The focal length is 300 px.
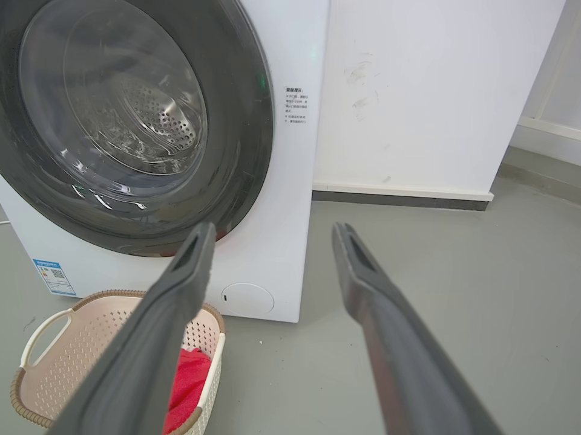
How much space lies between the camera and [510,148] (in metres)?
1.485

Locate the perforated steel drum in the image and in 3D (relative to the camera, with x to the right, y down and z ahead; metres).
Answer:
[155,114], at (-0.222, -0.170, 0.473)

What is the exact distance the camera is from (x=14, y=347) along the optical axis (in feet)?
1.941

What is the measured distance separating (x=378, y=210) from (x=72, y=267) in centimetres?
94.1

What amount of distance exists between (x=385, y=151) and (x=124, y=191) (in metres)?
0.823

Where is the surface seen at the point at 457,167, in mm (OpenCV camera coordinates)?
(566, -171, 1055)

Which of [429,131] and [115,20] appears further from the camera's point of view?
[429,131]

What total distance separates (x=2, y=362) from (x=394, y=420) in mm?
839

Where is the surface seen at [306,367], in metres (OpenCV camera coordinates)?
(0.031, 0.306, 0.614)

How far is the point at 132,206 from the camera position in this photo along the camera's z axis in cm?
49.3

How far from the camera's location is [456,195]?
109.5cm

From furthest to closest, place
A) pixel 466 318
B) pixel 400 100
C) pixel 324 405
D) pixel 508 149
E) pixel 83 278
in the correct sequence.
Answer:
pixel 508 149 → pixel 400 100 → pixel 466 318 → pixel 83 278 → pixel 324 405

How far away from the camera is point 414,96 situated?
93.6 centimetres

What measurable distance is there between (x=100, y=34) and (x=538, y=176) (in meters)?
1.607

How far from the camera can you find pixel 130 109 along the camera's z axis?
46.9 centimetres

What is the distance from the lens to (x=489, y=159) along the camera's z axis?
3.408 ft

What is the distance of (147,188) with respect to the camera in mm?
513

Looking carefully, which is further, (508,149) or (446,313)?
(508,149)
